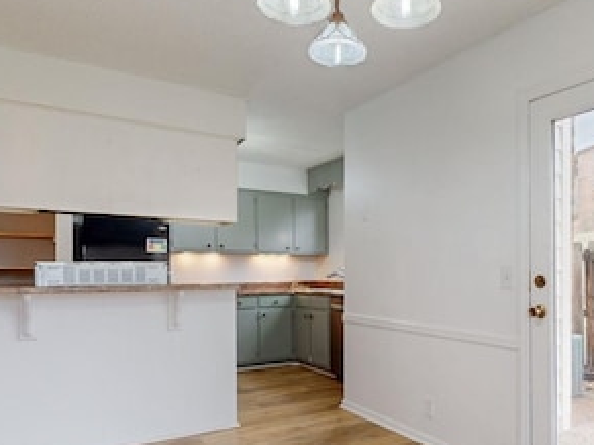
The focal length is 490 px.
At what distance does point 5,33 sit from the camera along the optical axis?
127 inches

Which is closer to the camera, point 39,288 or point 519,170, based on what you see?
point 519,170

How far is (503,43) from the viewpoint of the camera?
283cm

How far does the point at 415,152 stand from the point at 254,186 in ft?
11.4

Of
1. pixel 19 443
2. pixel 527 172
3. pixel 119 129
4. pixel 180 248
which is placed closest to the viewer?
pixel 527 172

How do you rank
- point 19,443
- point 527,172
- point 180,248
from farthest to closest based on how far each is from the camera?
point 180,248 → point 19,443 → point 527,172

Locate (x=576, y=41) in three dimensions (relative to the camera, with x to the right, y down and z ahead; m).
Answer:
(1.42, -0.90, 2.41)

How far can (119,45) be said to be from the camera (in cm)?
331

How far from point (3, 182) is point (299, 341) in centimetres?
370

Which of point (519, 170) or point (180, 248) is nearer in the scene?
point (519, 170)

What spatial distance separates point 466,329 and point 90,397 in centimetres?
250

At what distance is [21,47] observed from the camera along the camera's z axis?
11.2 ft

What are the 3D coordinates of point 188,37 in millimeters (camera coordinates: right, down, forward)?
(-596, -1062, 3146)

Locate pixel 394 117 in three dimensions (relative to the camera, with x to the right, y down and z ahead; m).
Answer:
(0.77, -0.77, 3.72)

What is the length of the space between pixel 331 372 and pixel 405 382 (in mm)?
2122

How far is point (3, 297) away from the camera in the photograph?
325 cm

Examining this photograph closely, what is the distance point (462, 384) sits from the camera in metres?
2.91

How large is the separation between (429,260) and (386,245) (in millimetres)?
509

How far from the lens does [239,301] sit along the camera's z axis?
19.6ft

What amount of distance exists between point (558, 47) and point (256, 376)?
440 centimetres

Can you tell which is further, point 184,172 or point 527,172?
point 184,172

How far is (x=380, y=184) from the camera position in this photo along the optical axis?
12.6 ft

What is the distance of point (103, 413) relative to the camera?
339cm
